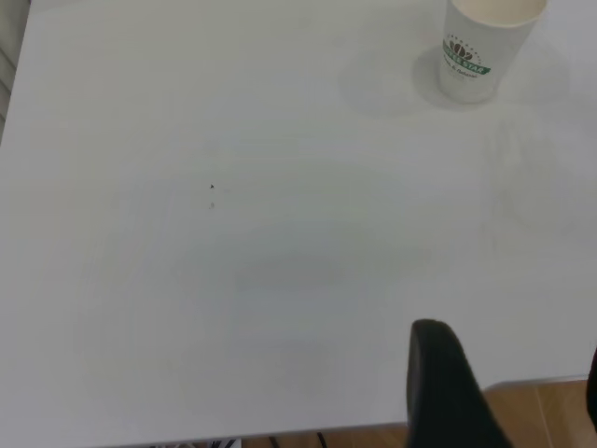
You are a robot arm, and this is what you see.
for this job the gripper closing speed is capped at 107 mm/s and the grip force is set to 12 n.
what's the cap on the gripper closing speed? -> 107 mm/s
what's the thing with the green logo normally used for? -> it's used for holding a drink.
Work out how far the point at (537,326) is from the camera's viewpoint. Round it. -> The image puts the point at (537,326) at a depth of 50 cm.
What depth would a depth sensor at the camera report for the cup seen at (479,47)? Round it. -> The camera is separated from the cup seen at (479,47) by 52 cm.
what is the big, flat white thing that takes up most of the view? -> a white table top
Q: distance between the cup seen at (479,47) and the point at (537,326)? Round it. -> The cup seen at (479,47) and the point at (537,326) sit about 25 cm from each other.
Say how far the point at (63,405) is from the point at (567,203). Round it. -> The distance separating the point at (63,405) and the point at (567,203) is roughly 49 cm.
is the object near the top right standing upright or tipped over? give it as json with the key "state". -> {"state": "upright"}
